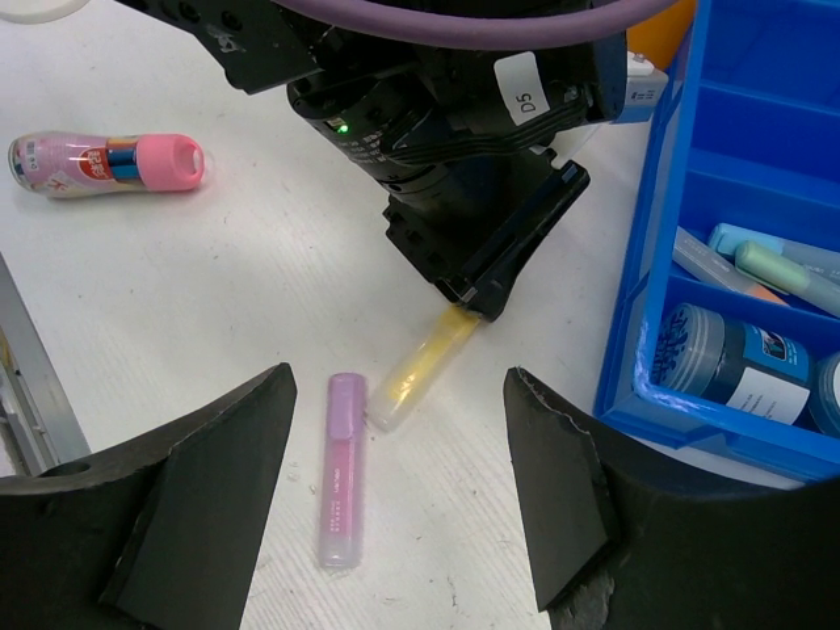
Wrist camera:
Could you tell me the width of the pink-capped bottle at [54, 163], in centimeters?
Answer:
4.0 cm
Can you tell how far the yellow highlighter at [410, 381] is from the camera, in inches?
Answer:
13.6 in
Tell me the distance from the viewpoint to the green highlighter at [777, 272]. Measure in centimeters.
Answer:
33.9 cm
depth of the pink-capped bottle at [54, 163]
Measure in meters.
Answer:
0.377 m
